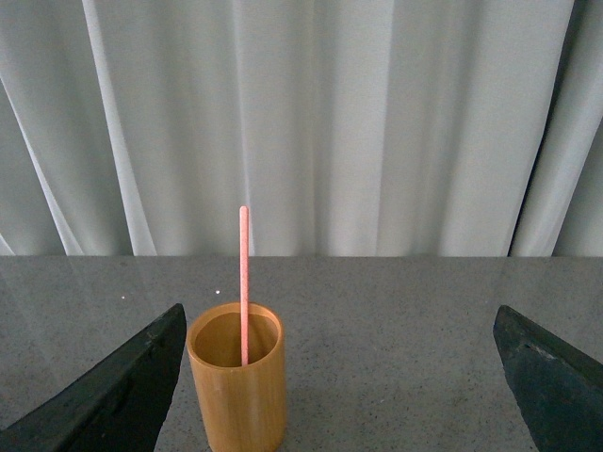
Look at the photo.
the spot at pixel 96,71 or the spot at pixel 79,216 in front: the spot at pixel 96,71
the spot at pixel 472,79 or the spot at pixel 252,244 in front: the spot at pixel 472,79
distance from camera to the spot at pixel 307,36: 0.494 m
camera range to the spot at pixel 49,122: 0.533 m
